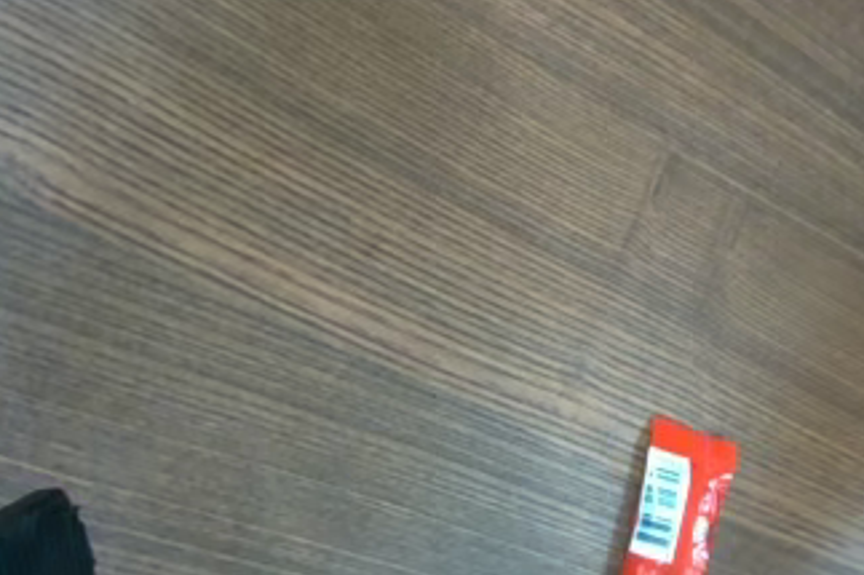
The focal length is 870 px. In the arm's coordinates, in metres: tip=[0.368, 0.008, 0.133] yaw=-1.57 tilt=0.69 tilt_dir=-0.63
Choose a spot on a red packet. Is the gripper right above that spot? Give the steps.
Red packet: pixel (691, 458)
Spot straight below the gripper: (271, 398)
Gap right in the picture ~ 0.135 m
Gap up in the picture ~ -0.024 m
Picture right, in the arm's axes = (cos(yaw), sin(yaw)) = (cos(-1.57), sin(-1.57)) = (0.001, -1.000)
Picture up, in the arm's axes = (-sin(yaw), cos(yaw)) = (1.000, 0.001)
Move = gap right * picture right + gap up * picture up = 0.135 * (0.001, -1.000) + (-0.024) * (1.000, 0.001) = (-0.024, -0.135) m
Goal = tip + move = (0.368, 0.008) + (-0.024, -0.135) = (0.344, -0.127) m
Length of the move = sqrt((-0.024)**2 + (-0.135)**2) = 0.137 m
Lined up (within 0.02 m)? 0.137 >= 0.02, so no
